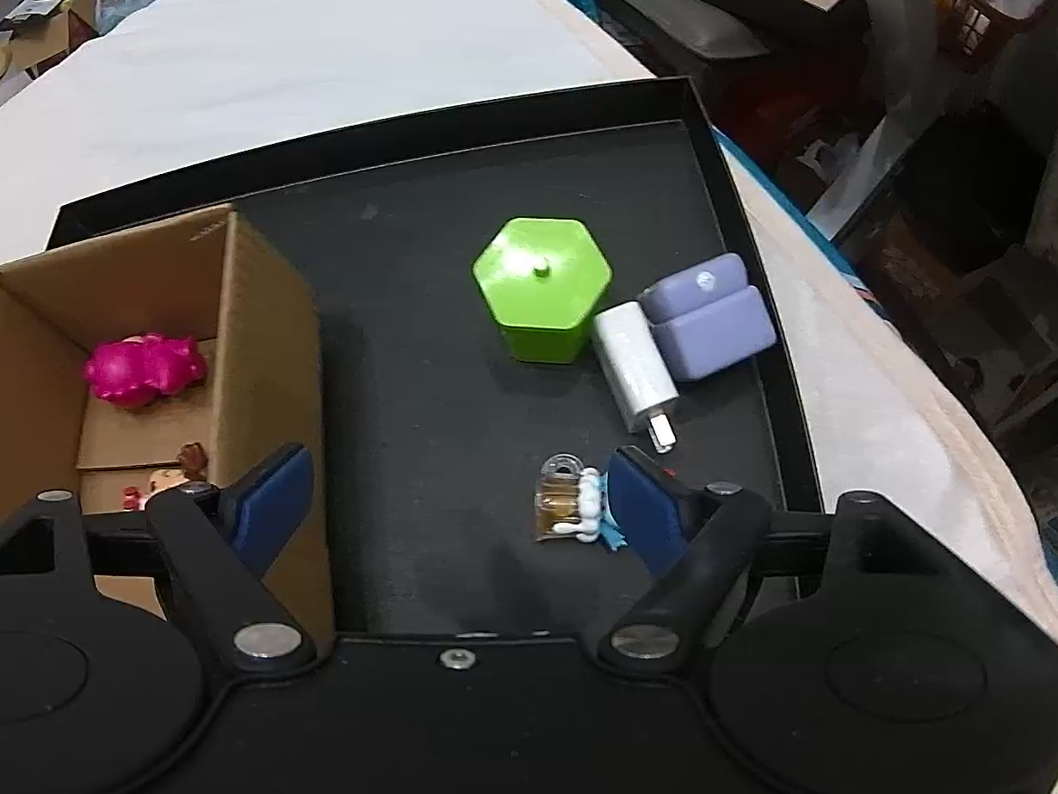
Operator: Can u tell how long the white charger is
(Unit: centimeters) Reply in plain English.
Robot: A ruler laid along the white charger would read about 6.4 cm.
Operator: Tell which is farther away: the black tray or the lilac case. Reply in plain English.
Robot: From the camera's viewpoint, the farther of the black tray and the lilac case is the black tray.
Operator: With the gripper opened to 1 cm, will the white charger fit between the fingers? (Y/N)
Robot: N.
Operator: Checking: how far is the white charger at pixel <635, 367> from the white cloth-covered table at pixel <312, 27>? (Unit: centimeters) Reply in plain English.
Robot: The distance of the white charger from the white cloth-covered table is about 37.5 cm.
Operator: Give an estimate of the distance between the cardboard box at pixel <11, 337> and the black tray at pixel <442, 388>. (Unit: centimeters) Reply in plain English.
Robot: The distance from the cardboard box at pixel <11, 337> to the black tray is 22.3 cm.
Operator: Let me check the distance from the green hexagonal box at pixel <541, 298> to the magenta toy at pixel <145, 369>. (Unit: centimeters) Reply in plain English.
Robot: The distance from the green hexagonal box at pixel <541, 298> to the magenta toy is 19.5 cm.
